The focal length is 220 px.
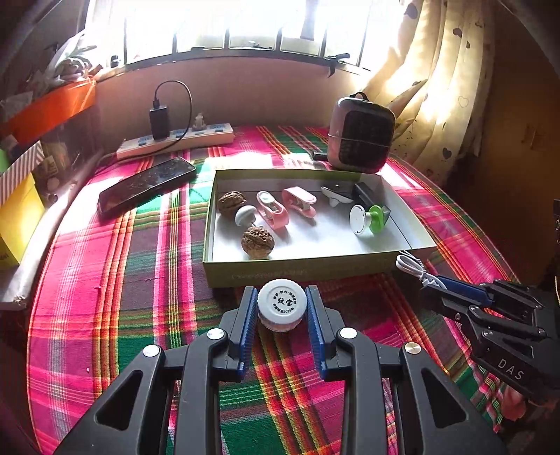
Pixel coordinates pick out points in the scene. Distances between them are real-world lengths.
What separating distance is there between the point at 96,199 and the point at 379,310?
0.42 meters

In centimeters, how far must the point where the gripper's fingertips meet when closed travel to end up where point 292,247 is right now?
9.6

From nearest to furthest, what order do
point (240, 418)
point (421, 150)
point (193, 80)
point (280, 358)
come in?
point (240, 418), point (280, 358), point (193, 80), point (421, 150)

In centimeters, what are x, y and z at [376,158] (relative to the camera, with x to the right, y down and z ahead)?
(17.2, -14.1, 34.0)

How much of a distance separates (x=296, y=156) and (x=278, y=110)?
0.26 metres

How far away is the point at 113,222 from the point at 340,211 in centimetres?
30.1

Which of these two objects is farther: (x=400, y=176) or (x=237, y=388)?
(x=400, y=176)

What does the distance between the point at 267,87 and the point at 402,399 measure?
25.22 inches

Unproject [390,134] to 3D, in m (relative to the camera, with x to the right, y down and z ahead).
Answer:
(0.194, -0.180, 0.310)

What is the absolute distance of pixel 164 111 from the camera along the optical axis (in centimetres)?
33.0

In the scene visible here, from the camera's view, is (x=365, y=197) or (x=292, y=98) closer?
(x=365, y=197)

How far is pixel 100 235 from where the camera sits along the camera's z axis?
20.2 centimetres

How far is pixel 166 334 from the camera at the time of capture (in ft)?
0.47

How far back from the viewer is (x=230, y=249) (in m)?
0.21

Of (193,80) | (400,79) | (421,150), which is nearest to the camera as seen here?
(193,80)

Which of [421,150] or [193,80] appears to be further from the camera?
[421,150]

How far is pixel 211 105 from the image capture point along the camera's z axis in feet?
1.55

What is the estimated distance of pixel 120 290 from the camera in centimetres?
16.1

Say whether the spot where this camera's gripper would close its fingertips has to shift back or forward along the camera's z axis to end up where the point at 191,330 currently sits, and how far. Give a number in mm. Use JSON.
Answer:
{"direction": "forward", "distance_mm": 19}

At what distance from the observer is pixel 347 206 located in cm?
28.3

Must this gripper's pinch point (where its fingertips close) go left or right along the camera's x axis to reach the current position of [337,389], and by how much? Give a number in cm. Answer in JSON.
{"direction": "right", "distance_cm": 4.3}

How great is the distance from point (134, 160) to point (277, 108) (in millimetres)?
402

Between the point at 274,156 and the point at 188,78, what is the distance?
340mm

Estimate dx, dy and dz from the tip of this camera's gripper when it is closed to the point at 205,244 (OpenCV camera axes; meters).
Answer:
(-0.060, -0.029, 0.040)

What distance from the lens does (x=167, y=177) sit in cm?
27.9

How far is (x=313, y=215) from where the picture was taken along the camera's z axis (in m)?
0.25

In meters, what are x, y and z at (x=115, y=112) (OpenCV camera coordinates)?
(-0.438, -0.335, 0.375)
